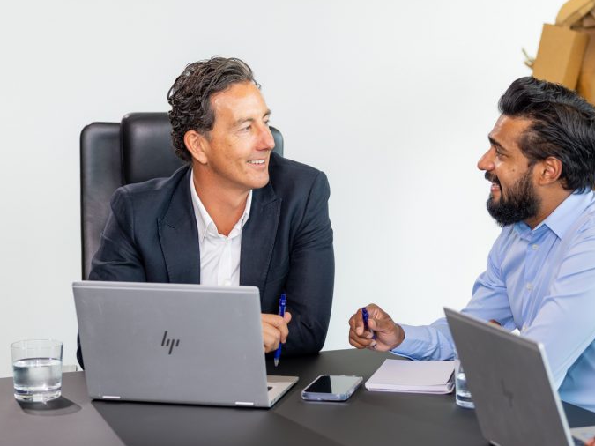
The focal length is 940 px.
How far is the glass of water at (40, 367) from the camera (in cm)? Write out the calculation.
Edges: (36, 339), (36, 403)
Actual span ≈ 12.0 cm
Span in pixels = 403 − 339 = 64 px
Depth = focal length × actual span ÷ span in pixels = 940 × 12.0 ÷ 64 = 176.2 cm
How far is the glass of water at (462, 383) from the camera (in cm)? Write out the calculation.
Edges: (457, 361), (471, 408)
Actual span ≈ 9.1 cm
Span in pixels = √((471 − 457)² + (408 − 361)²) = 49 px
Depth = focal length × actual span ÷ span in pixels = 940 × 9.1 ÷ 49 = 174.6 cm
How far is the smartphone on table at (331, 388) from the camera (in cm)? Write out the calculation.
Edges: (304, 388), (358, 388)
Actual span ≈ 10.3 cm
Span in pixels = 358 − 304 = 54 px
Depth = focal length × actual span ÷ span in pixels = 940 × 10.3 ÷ 54 = 179.3 cm
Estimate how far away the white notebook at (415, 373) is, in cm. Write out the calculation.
Edges: (365, 381), (453, 385)
Actual span ≈ 17.8 cm
Span in pixels = √((453 − 365)² + (385 − 381)²) = 88 px
Depth = focal length × actual span ÷ span in pixels = 940 × 17.8 ÷ 88 = 190.1 cm
